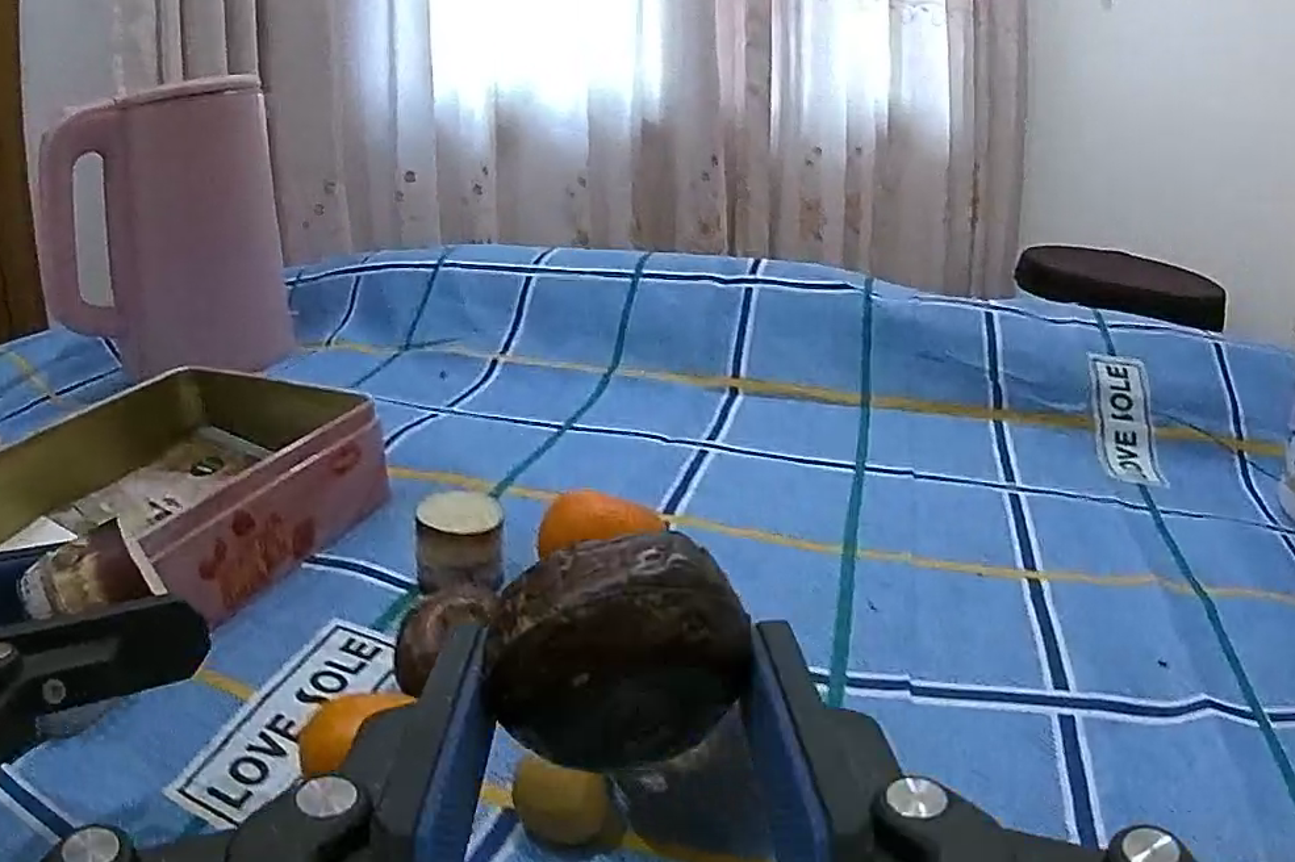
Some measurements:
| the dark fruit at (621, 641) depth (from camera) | 4.0 inches |
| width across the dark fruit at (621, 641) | 1.4 inches |
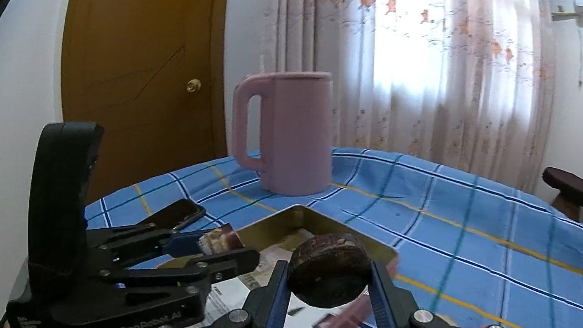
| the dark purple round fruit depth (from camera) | 4.0 inches |
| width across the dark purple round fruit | 1.4 inches |
